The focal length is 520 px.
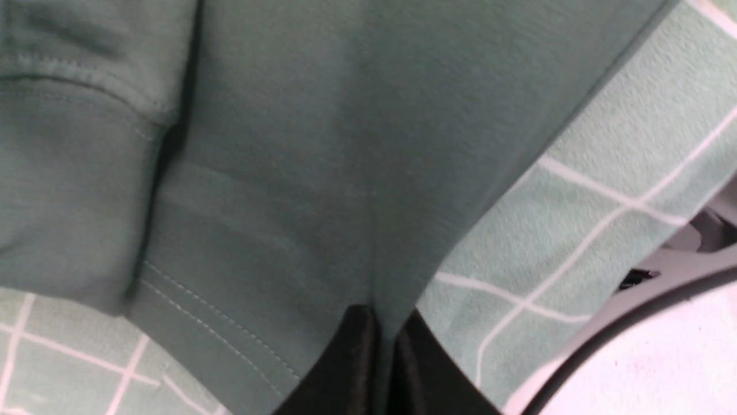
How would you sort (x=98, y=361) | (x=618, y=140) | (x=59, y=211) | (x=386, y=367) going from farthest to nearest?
(x=98, y=361) > (x=618, y=140) > (x=59, y=211) > (x=386, y=367)

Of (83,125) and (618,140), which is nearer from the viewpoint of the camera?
(83,125)

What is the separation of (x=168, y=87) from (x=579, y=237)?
12.4 cm

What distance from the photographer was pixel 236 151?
12.6cm

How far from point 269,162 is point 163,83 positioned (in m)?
0.03

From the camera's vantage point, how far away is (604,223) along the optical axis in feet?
0.53

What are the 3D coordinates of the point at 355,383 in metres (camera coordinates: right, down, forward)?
(-0.002, 0.027, 0.082)

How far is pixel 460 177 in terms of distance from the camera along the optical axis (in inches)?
4.16

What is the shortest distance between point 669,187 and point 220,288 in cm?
13.1

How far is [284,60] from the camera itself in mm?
115

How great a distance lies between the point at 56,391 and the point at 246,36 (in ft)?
0.55

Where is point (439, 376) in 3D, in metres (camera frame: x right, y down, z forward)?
(0.011, 0.026, 0.084)

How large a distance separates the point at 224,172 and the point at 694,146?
127 mm

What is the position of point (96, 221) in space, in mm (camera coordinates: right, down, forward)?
(-66, 2, 127)

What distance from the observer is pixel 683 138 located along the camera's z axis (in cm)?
14.3

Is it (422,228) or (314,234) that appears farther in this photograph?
(314,234)

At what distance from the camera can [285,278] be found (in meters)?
0.13

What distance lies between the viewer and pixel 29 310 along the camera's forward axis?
0.596ft

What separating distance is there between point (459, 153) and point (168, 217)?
8.0 centimetres

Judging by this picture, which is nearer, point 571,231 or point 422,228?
point 422,228

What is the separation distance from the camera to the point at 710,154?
147 millimetres

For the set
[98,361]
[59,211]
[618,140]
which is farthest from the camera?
[98,361]

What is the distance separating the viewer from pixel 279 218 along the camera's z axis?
0.13m
